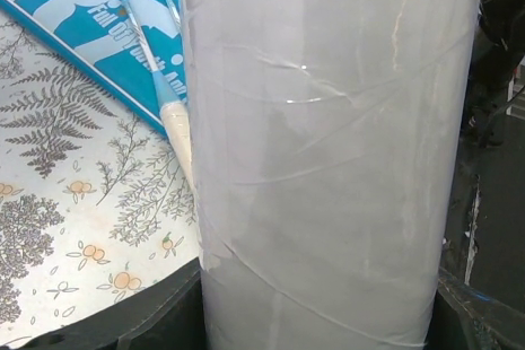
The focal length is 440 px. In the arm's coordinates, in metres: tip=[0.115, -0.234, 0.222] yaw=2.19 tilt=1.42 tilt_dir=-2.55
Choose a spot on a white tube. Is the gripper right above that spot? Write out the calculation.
White tube: at (327, 38)
Going straight down, the gripper lands at: (316, 259)
Offset right in the image: about -0.013 m (measured parallel to the ground, though from here the point appears right of the landing spot)
Offset up in the image: about -0.002 m
Image right, in the arm's axes = (cos(yaw), sin(yaw)) = (cos(2.19), sin(2.19)) = (-0.580, 0.814)
Image up, in the arm's axes = (-sin(yaw), cos(yaw)) = (-0.814, -0.580)
Move = offset right * image right + offset up * image up = -0.013 * (-0.580, 0.814) + (-0.002) * (-0.814, -0.580) = (0.009, -0.009) m
Target = tip + move = (0.115, -0.234) + (0.009, -0.009) = (0.124, -0.243) m
Distance to move = sqrt(0.009^2 + (-0.009)^2) = 0.013 m
Lined up (within 0.02 m)? 0.013 < 0.02, so yes
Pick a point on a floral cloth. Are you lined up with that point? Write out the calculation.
Floral cloth: at (82, 213)
Going straight down, the gripper lands at: (316, 259)
Offset right in the image: about -0.160 m
Offset up in the image: about 0.114 m
Image right, in the arm's axes = (cos(yaw), sin(yaw)) = (cos(2.19), sin(2.19)) = (-0.580, 0.814)
Image up, in the arm's axes = (-sin(yaw), cos(yaw)) = (-0.814, -0.580)
Move = offset right * image right + offset up * image up = -0.160 * (-0.580, 0.814) + 0.114 * (-0.814, -0.580) = (0.000, -0.196) m
Target = tip + move = (0.115, -0.234) + (0.000, -0.196) = (0.115, -0.430) m
Distance to move = sqrt(0.000^2 + (-0.196)^2) = 0.196 m
Lined up (within 0.02 m)? 0.196 >= 0.02, so no
